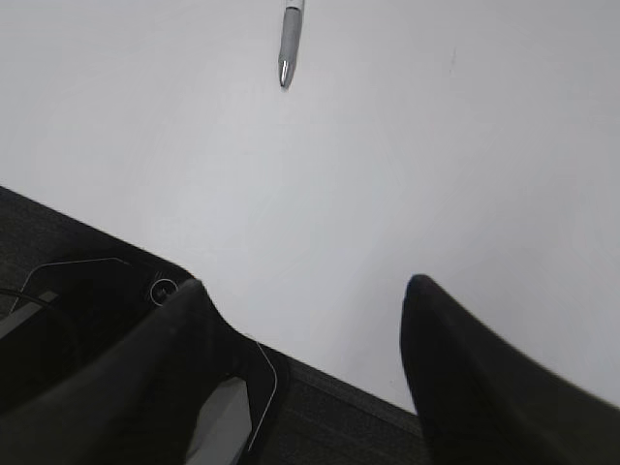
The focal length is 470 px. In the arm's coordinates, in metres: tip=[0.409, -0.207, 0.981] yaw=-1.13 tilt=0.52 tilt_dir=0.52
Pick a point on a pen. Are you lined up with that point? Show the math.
Pen: pixel (292, 41)
Spot straight below the gripper: (315, 279)
Error right in the picture ≈ -0.015 m
Error up in the picture ≈ 0.161 m
Picture right, in the arm's axes = (cos(yaw), sin(yaw)) = (cos(-1.13), sin(-1.13)) = (0.427, -0.904)
Picture up, in the arm's axes = (-sin(yaw), cos(yaw)) = (0.904, 0.427)
Move = error right · picture right + error up · picture up = -0.015 · (0.427, -0.904) + 0.161 · (0.904, 0.427) = (0.139, 0.082) m
Target = tip + move = (0.409, -0.207) + (0.139, 0.082) = (0.548, -0.125) m
Length of the move = √(0.139² + 0.082²) = 0.161 m
Lined up (within 0.02 m)? 0.161 ≥ 0.02, so no
